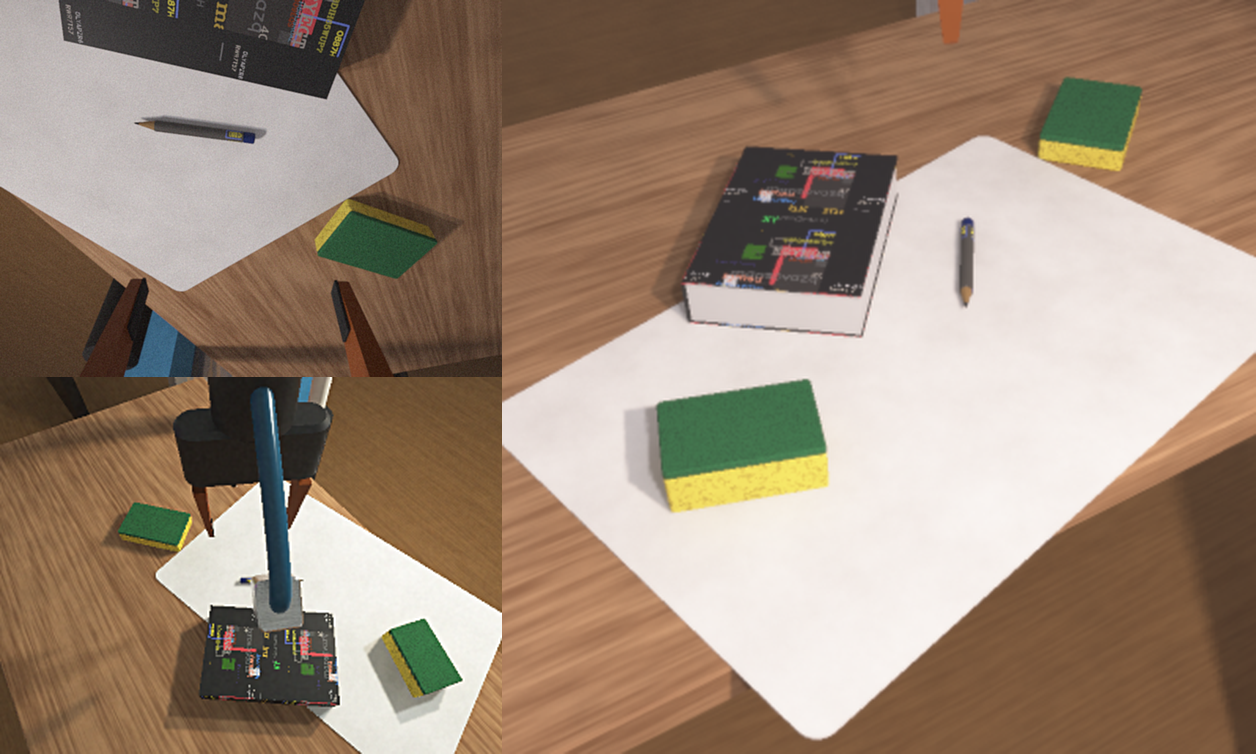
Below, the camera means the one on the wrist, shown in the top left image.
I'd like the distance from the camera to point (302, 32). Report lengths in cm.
20.6 centimeters.
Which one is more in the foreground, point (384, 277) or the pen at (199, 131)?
The pen at (199, 131).
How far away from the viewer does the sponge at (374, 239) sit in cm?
34.1 centimeters.
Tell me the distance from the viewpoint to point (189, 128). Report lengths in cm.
28.0 centimeters.
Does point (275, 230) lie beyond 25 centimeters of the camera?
Yes.
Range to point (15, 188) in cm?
33.5 centimeters.
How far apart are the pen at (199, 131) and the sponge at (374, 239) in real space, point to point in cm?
21.2 centimeters.
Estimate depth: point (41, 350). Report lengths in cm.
230.9 centimeters.
